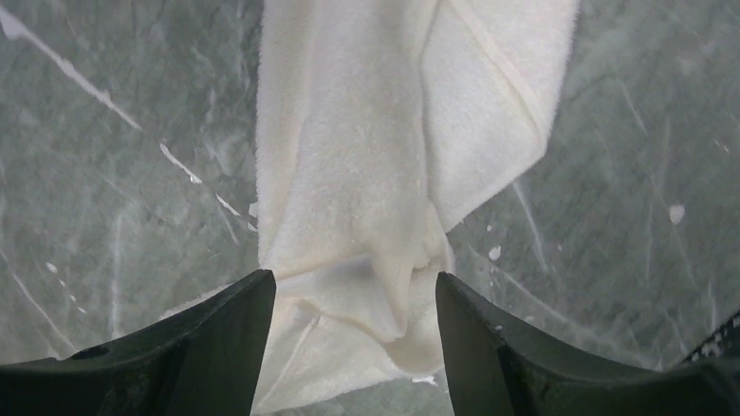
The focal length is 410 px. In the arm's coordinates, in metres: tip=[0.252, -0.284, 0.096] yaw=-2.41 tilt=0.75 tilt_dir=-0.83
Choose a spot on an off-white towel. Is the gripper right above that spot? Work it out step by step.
Off-white towel: at (409, 89)
Where the gripper would land: (359, 250)
Gap right in the picture ≈ 0.023 m
Gap up in the picture ≈ 0.080 m
Picture right, in the arm's axes = (cos(yaw), sin(yaw)) = (cos(-2.41), sin(-2.41)) = (-0.744, -0.668)
Picture up, in the arm's axes = (-sin(yaw), cos(yaw)) = (0.668, -0.744)
Move = gap right · picture right + gap up · picture up = 0.023 · (-0.744, -0.668) + 0.080 · (0.668, -0.744) = (0.036, -0.075) m
New position = tip + move = (0.252, -0.284) + (0.036, -0.075) = (0.288, -0.359) m
Length of the move = √(0.036² + (-0.075)²) = 0.083 m
Lined up (within 0.02 m)? 0.083 ≥ 0.02, so no
